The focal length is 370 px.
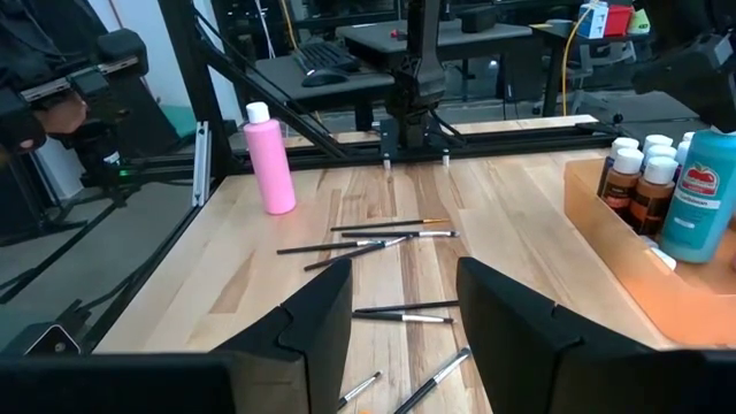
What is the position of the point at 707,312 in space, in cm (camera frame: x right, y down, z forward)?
(26.6, 8.5, 29.6)

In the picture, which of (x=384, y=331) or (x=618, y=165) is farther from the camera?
(x=618, y=165)

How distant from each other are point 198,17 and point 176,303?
443mm

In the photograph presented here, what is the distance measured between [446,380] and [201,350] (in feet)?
0.768

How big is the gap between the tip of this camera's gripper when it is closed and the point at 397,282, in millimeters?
319

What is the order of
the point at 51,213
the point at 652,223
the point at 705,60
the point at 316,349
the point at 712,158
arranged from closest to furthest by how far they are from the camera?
the point at 316,349 < the point at 705,60 < the point at 712,158 < the point at 652,223 < the point at 51,213

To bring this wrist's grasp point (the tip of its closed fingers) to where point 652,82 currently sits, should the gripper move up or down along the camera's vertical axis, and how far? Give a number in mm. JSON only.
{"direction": "up", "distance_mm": 120}

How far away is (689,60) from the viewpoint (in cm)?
28.0

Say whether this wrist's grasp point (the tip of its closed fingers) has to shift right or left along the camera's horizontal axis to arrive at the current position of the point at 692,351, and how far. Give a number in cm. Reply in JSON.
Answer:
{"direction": "right", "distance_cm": 2.1}

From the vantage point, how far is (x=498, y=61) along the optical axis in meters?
3.534

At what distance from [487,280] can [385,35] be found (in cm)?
113.1

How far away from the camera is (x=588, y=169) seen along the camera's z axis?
0.489m

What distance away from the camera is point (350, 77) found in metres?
1.040

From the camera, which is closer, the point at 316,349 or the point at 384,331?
the point at 316,349

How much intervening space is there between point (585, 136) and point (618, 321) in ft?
1.456

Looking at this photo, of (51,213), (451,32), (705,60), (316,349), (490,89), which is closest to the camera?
(316,349)

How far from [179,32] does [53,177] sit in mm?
2696

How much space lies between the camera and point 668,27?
1.054 feet

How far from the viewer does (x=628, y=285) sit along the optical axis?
377 mm

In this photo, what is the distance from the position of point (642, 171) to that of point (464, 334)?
285 millimetres

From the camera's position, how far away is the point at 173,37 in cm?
57.7

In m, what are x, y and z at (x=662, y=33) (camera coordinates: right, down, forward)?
(0.254, -0.153, 0.326)

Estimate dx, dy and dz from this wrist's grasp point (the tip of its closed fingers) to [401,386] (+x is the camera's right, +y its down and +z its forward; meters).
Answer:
(0.012, 0.133, 0.203)

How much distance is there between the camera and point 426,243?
0.480m

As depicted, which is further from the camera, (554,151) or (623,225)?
(554,151)

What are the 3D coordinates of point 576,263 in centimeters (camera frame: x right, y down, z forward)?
(23.0, 6.6, 42.3)

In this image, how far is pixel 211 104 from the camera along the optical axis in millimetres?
636
